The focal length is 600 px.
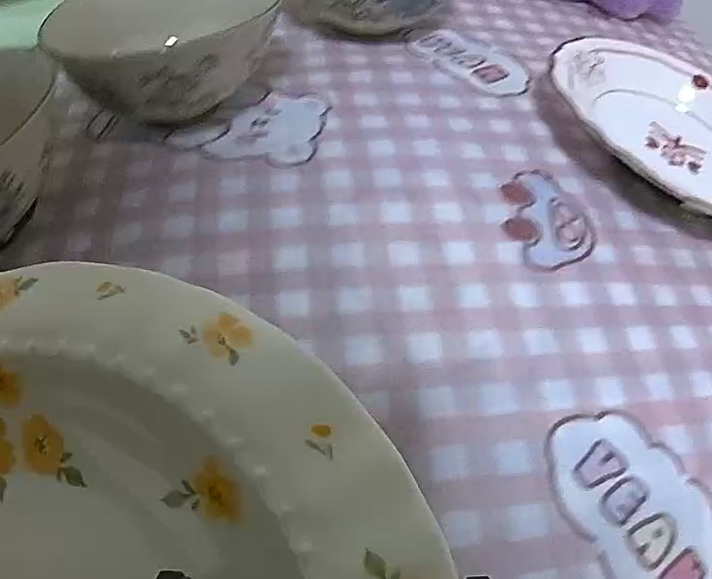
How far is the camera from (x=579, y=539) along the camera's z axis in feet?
0.599

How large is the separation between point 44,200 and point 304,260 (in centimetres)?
14.3

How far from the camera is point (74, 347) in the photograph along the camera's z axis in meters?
0.126

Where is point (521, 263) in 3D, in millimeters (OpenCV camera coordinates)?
(73, -13, 260)

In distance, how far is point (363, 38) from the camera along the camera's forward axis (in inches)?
15.17

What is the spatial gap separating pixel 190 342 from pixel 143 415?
0.019 meters

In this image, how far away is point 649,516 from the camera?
189 mm

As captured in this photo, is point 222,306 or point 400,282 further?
point 400,282

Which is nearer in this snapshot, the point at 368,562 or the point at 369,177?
the point at 368,562

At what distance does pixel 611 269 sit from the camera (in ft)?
0.864

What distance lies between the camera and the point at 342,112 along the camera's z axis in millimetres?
322

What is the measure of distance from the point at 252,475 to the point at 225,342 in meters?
0.030

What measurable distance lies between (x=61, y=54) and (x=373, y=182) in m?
0.160

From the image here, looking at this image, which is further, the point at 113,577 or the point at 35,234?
the point at 35,234

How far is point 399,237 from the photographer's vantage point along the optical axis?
10.38 inches

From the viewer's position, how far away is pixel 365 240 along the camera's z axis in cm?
26.1

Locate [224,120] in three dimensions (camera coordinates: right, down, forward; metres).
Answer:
(-0.070, -0.096, 0.317)

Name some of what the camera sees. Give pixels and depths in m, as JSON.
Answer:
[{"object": "pink checked tablecloth", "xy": [520, 315], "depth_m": 0.241}]
